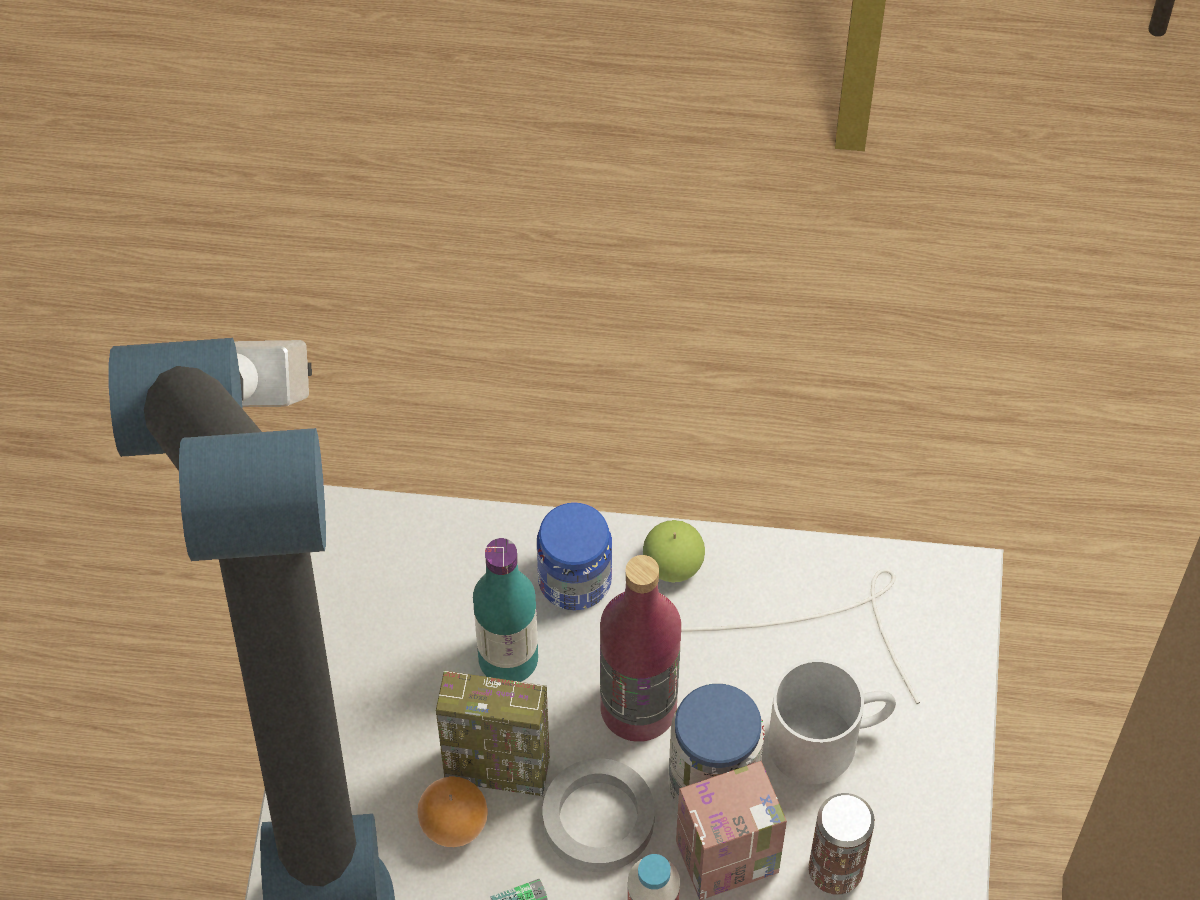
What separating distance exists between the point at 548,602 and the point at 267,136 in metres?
1.594

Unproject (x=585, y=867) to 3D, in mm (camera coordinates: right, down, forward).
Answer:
(-14, 400, 2699)

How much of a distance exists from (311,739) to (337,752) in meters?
0.059

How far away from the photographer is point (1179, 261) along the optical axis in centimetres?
413.2

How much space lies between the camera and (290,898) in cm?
255.0

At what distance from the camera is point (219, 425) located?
221.1cm

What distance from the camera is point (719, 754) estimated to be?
8.559 ft

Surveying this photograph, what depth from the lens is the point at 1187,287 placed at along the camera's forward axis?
4.110 metres

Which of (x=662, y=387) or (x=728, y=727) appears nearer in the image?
(x=728, y=727)

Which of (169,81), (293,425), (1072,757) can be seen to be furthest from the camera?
(169,81)

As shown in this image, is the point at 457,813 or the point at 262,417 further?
the point at 262,417

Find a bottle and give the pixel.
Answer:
[639,656]

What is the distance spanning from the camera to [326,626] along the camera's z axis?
111.54 inches

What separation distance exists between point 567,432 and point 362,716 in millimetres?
1256

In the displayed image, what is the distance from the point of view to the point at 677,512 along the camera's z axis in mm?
3931

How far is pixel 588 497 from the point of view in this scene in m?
3.943

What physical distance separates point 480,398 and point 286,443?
74.44 inches

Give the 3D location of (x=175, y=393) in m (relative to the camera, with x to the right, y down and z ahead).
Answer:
(-0.348, -0.046, 2.308)
